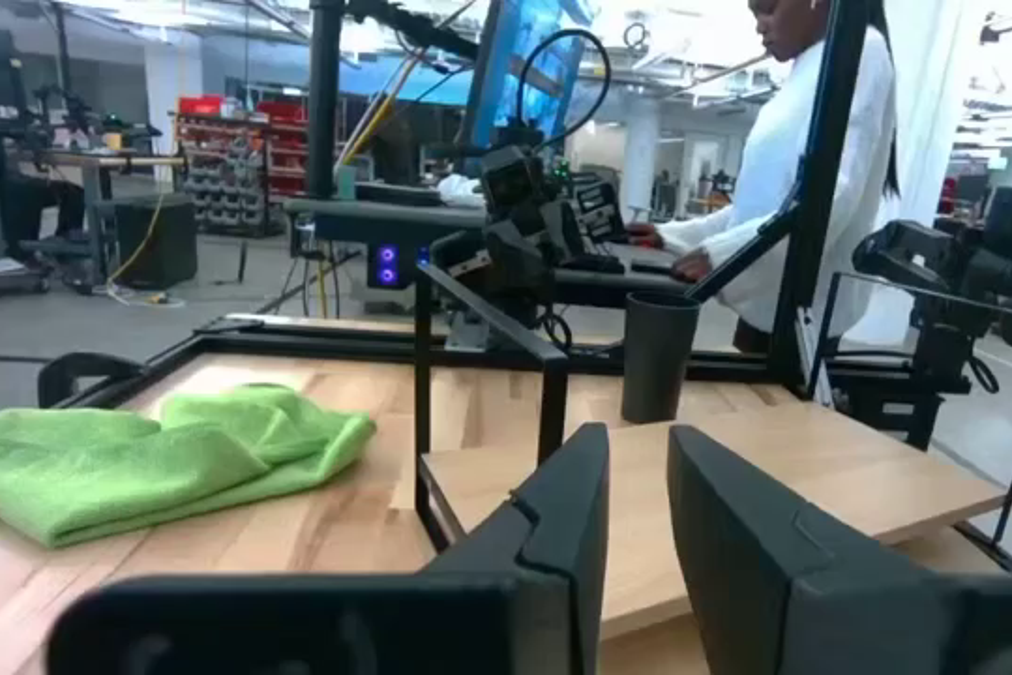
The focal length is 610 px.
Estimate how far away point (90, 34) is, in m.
3.85
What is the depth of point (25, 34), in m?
3.58
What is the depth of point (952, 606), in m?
0.04
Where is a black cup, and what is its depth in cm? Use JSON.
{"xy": [660, 315], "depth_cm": 61.5}
